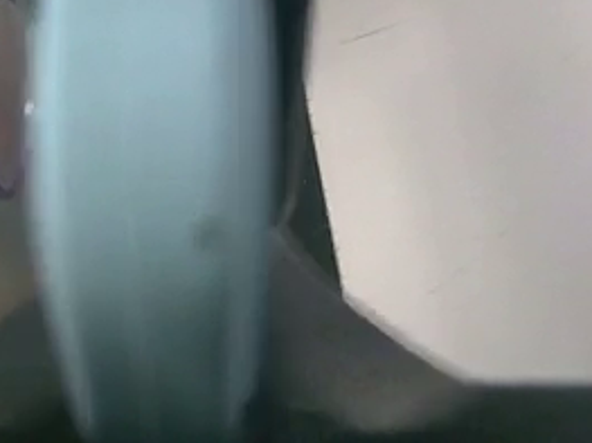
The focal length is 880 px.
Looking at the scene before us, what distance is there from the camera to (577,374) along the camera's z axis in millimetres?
385

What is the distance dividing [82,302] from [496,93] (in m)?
0.428

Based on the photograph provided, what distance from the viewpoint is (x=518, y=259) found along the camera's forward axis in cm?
41.7

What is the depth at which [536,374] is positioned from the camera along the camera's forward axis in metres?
0.391

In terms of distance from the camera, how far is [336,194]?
18.51 inches

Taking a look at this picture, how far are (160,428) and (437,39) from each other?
1.475ft

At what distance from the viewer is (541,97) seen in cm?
45.1

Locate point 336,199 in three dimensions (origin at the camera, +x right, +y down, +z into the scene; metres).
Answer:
(0.020, -0.013, 0.469)

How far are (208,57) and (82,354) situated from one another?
23 millimetres

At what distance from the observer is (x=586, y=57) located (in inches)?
17.79

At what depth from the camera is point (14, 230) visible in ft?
1.784

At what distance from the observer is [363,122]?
0.484 m

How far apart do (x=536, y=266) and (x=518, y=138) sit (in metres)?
0.069

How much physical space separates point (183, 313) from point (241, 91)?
0.051 ft

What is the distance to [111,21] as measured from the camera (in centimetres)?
5.0

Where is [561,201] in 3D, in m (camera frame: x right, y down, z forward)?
(0.121, -0.010, 0.422)

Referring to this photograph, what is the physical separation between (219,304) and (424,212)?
15.51 inches

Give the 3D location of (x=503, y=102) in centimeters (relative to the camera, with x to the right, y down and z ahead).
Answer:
(10.5, -6.2, 45.7)

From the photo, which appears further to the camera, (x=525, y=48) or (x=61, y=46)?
(x=525, y=48)
